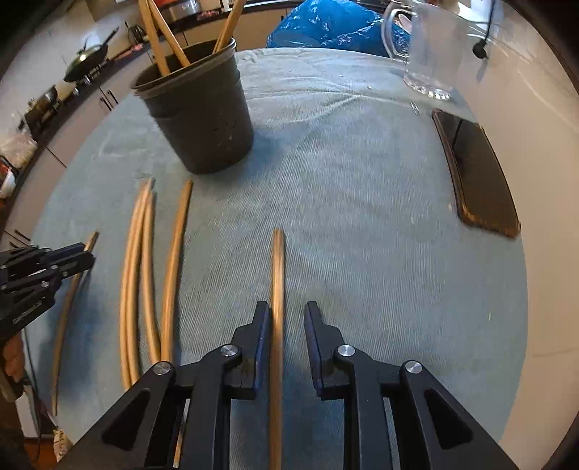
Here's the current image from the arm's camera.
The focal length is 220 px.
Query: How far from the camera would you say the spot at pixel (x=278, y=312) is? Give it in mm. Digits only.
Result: 124
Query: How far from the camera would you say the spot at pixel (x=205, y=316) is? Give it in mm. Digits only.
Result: 132
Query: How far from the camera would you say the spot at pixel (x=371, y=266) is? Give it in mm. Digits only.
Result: 133
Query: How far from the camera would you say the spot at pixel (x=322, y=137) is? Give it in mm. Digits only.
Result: 180
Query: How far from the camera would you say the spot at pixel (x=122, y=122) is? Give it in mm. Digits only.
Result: 268
